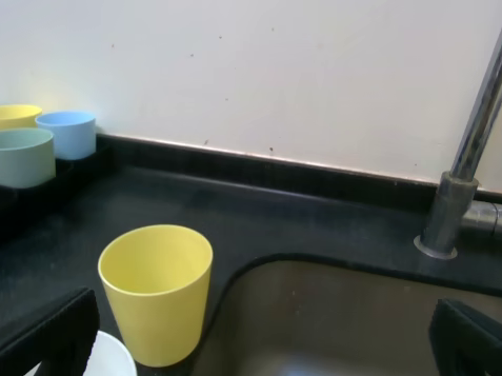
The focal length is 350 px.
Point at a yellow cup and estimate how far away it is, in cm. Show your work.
Position in the image: (156, 261)
Edge pixels: (143, 227), (188, 354)
Span in the image = √((188 − 143)² + (354 − 227)²) = 135 px
True span ≈ 9.7 cm
Depth = focal length × true span / span in the image = 350 × 9.7 / 135 = 25.1 cm
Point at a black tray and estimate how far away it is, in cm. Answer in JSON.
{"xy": [11, 206], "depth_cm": 35.4}
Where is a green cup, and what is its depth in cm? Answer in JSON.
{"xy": [27, 151], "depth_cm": 38.2}
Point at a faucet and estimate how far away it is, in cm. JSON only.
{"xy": [457, 212], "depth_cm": 36.1}
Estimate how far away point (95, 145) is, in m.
0.506
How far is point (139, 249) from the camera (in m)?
0.260
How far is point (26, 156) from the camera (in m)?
0.383
